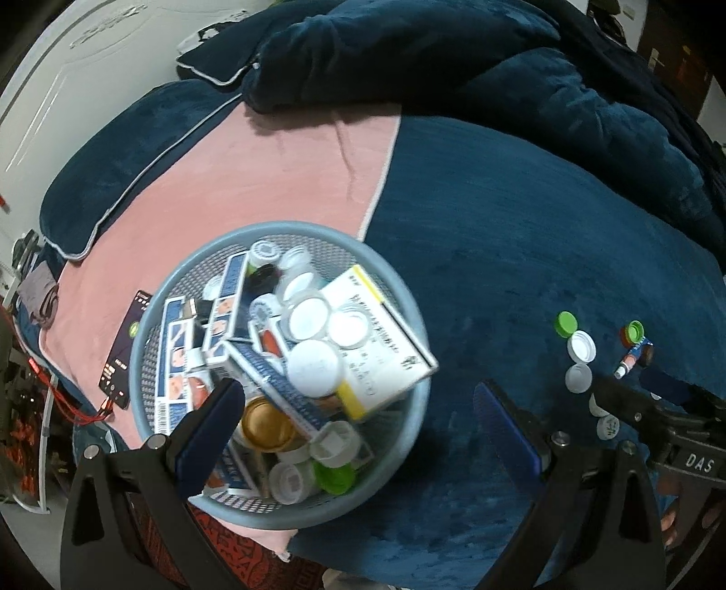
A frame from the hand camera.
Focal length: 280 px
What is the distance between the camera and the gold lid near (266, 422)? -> Depth: 16.4 centimeters.
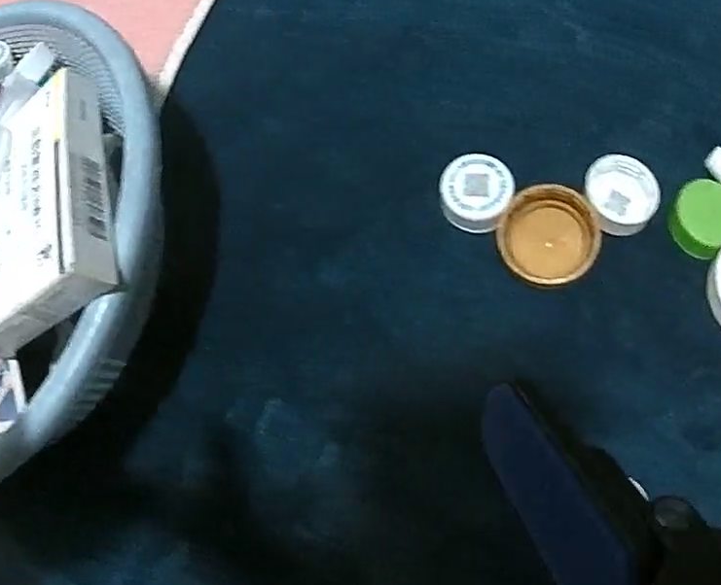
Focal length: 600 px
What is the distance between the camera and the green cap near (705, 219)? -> Depth: 20.4 centimeters.
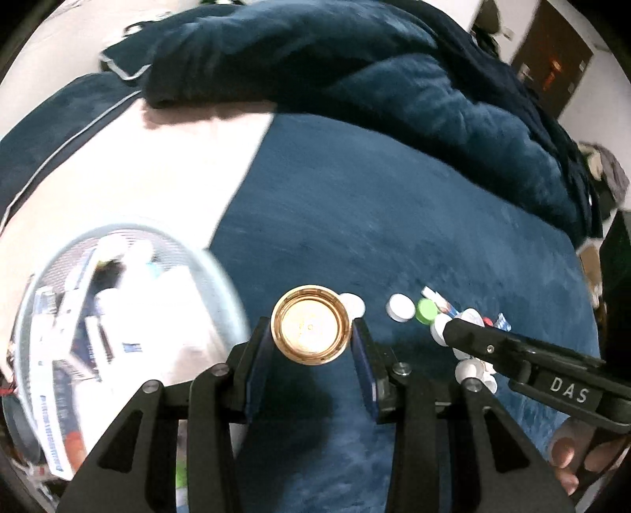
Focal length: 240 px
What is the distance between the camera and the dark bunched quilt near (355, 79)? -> Depth: 39.5 centimeters.
